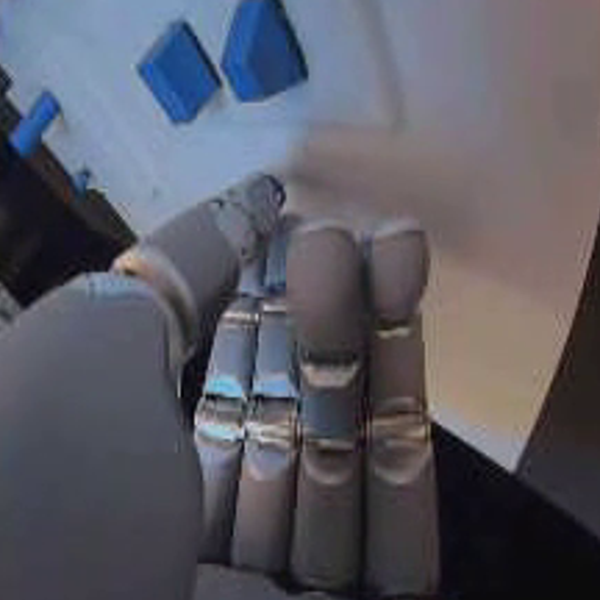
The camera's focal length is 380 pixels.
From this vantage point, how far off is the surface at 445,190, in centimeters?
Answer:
10.4cm
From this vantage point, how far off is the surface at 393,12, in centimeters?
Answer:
7.5cm
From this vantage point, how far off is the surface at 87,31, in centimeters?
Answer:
13.1cm
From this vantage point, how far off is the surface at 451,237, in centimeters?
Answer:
11.6cm
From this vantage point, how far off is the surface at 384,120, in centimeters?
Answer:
9.1cm
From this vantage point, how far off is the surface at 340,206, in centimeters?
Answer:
13.8cm
